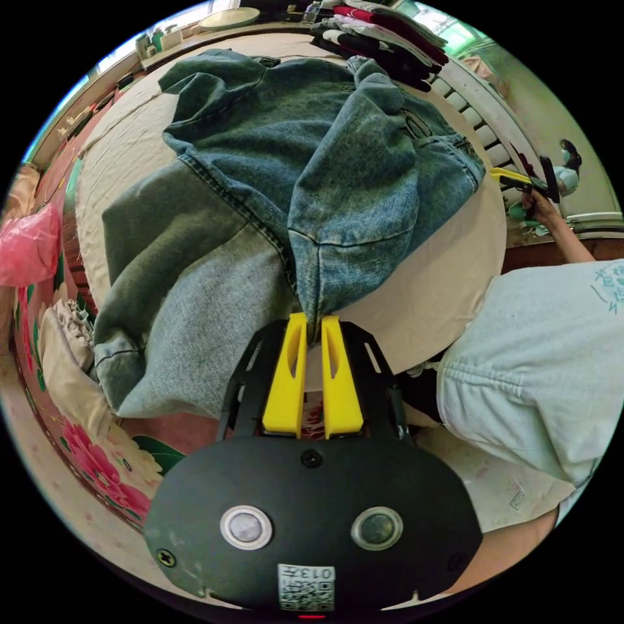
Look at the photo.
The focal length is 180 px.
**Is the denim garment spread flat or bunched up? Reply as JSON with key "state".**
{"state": "bunched up"}

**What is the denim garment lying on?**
A round, cream-coloured surface

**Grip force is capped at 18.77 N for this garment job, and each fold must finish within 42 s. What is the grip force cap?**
The grip force is capped at 18.77 N.

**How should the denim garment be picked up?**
Pinch a edge of the fabric firmly between the jaws and lift slowly so it doesn't snag or slip.

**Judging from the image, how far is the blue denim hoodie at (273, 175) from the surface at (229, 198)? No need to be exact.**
62 millimeters

